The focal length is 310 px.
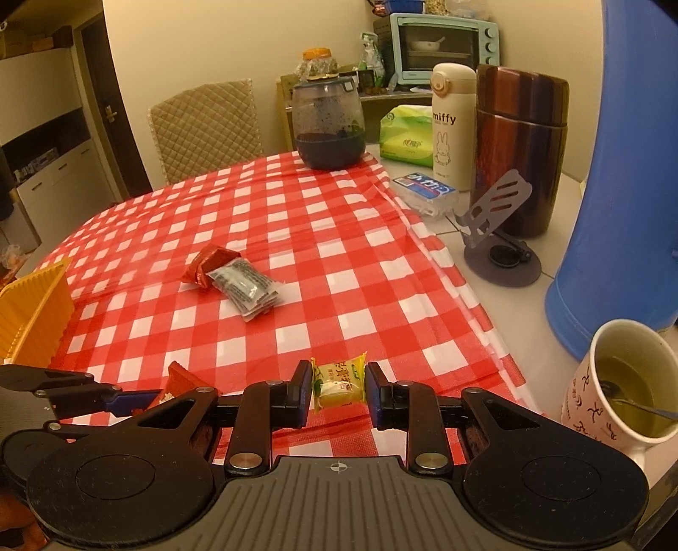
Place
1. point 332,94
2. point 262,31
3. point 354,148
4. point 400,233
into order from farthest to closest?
point 262,31
point 354,148
point 332,94
point 400,233

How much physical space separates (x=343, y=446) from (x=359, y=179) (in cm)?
40.0

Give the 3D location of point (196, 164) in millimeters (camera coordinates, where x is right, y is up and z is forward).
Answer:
(-560, 509, 1095)

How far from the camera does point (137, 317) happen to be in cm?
30.5

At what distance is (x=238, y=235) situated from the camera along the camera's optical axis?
0.400 metres

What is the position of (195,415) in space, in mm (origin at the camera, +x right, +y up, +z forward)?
(-37, -32, 73)

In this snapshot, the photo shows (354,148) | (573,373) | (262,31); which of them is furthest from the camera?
(262,31)

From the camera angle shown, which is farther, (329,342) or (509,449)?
(329,342)

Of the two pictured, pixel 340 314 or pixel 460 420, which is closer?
pixel 460 420

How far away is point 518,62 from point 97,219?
1.454m

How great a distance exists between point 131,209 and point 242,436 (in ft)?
2.307

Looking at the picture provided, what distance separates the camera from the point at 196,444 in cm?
6.5

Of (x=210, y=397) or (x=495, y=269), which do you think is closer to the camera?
(x=210, y=397)

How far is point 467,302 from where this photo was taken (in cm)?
26.4

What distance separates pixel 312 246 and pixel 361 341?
14.5cm

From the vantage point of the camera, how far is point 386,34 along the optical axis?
0.882m

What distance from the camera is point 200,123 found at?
1010 millimetres

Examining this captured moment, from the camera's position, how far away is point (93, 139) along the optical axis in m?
2.135

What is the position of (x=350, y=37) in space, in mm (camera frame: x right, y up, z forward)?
(55, 1095, 1035)

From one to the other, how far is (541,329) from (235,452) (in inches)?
10.48

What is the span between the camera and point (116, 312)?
1.038 ft

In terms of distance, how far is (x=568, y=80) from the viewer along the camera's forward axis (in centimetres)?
61.7

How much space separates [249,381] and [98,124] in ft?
11.294
